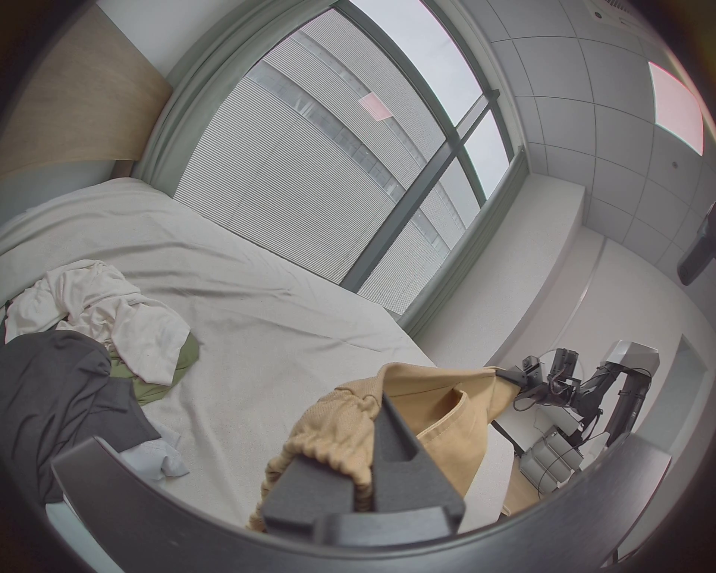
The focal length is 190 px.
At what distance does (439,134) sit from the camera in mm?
1325

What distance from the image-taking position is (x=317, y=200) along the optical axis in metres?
1.181

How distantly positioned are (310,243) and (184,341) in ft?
3.643

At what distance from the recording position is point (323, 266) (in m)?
1.441

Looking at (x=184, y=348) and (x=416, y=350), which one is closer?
(x=184, y=348)

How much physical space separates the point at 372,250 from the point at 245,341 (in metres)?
1.247

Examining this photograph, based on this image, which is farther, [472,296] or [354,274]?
[472,296]

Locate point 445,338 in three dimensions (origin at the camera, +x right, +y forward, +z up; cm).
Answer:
(93.6, 191.9, -55.6)

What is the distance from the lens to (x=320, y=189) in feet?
3.801

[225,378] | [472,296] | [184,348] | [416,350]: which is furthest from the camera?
[472,296]

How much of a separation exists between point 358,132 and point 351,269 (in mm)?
1016

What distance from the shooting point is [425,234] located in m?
1.627

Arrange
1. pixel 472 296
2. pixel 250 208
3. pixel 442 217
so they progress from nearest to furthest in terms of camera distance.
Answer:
pixel 250 208 < pixel 442 217 < pixel 472 296

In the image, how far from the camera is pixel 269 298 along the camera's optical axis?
618 millimetres

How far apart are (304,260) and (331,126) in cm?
90.9

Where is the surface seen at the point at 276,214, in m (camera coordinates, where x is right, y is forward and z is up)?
(-0.500, 1.096, 0.444)

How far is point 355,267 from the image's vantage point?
1561 mm

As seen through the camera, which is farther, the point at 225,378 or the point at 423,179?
the point at 423,179

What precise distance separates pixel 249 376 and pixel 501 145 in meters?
2.887

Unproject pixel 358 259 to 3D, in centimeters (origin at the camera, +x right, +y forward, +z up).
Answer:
(1.2, 156.5, 22.3)

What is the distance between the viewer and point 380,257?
1493mm

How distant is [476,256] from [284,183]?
1.981 meters

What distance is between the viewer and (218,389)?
0.842ft
